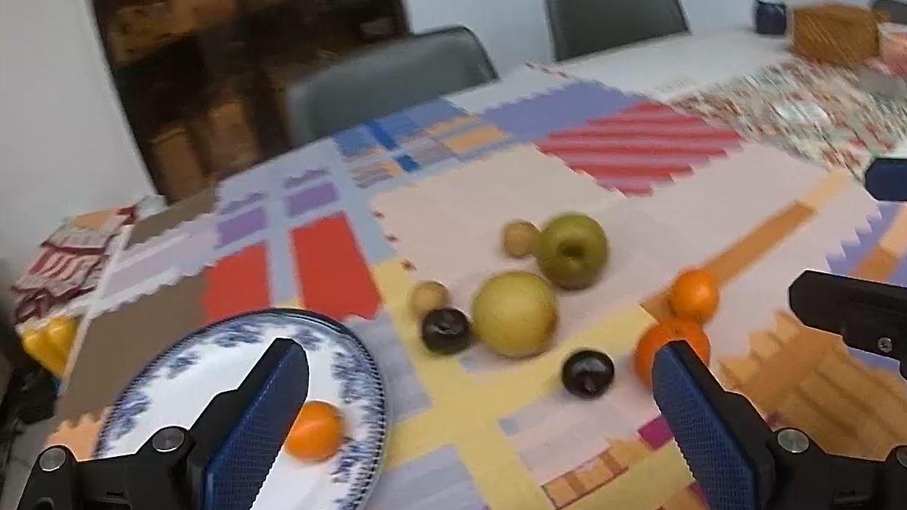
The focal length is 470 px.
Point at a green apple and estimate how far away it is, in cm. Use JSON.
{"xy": [571, 247], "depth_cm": 28.5}
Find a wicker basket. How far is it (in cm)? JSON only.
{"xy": [828, 31], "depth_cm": 61.6}
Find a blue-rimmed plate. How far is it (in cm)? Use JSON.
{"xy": [305, 508], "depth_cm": 18.5}
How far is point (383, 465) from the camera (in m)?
0.211
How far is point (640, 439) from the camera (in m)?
0.200
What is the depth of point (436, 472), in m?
0.205
